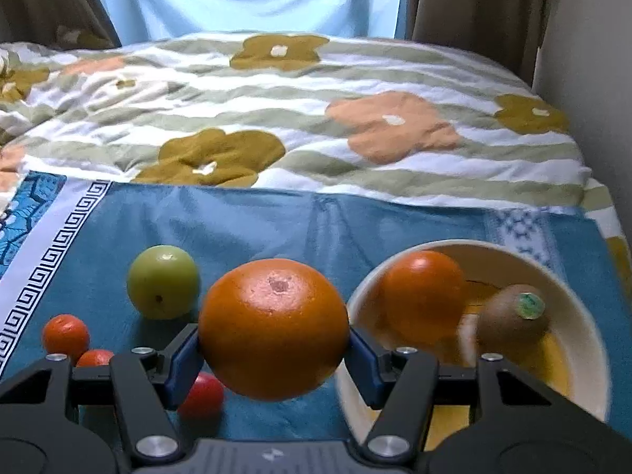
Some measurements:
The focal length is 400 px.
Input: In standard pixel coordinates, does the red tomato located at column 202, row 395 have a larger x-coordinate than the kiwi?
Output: no
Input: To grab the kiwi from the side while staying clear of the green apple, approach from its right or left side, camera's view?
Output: right
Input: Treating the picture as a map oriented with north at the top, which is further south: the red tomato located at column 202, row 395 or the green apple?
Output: the red tomato
